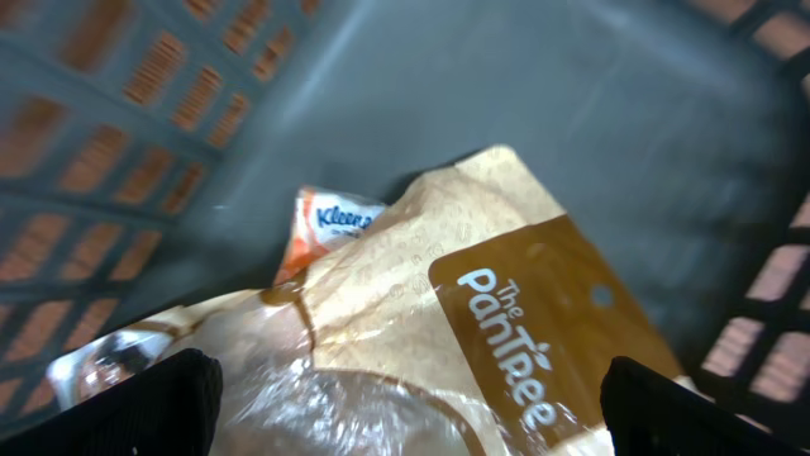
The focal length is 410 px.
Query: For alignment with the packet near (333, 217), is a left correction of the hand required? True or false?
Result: true
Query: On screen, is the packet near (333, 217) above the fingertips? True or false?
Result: true
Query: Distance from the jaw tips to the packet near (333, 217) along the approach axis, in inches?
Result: 3.5
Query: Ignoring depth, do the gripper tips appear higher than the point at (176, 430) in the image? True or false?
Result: true
